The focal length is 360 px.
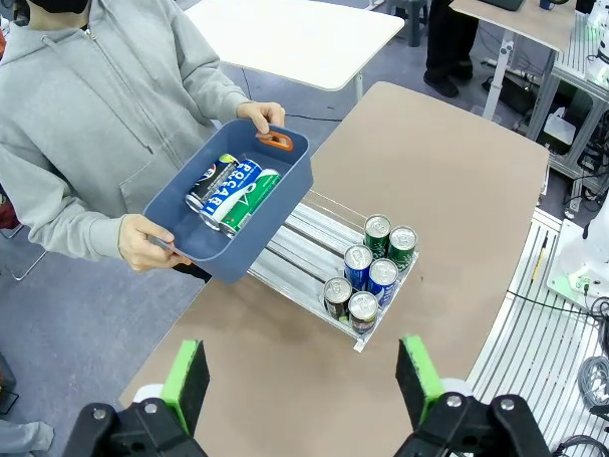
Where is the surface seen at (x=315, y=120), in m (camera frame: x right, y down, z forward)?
(0.074, -0.723, 2.336)

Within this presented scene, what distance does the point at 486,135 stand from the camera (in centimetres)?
94.3

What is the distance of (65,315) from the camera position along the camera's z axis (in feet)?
5.87

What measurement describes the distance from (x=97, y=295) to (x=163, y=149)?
1.57 metres

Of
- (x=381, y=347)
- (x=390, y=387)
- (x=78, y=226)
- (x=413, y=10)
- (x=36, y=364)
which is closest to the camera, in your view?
(x=78, y=226)

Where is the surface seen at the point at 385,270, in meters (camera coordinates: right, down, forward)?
(0.144, 0.075, 0.627)

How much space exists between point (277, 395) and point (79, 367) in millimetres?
1572

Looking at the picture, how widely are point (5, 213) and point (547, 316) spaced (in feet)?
8.78

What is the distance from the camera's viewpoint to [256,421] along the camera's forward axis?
646 mm

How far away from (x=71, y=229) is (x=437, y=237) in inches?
30.45

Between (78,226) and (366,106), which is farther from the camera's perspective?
(366,106)

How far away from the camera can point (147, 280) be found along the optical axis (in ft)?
6.11

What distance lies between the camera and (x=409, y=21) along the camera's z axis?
255.6 centimetres

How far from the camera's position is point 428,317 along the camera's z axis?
0.71m

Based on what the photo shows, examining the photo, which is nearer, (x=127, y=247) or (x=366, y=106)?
(x=127, y=247)

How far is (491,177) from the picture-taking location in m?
0.87

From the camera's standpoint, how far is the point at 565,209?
1.69 meters

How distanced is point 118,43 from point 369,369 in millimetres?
793

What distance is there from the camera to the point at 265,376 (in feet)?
2.28

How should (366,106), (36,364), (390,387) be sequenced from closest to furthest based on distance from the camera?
1. (390,387)
2. (366,106)
3. (36,364)

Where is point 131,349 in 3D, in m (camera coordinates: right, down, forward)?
(-0.895, 0.623, 1.655)

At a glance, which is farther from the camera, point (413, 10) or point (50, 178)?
point (413, 10)

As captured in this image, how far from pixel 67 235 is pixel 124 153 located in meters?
0.19
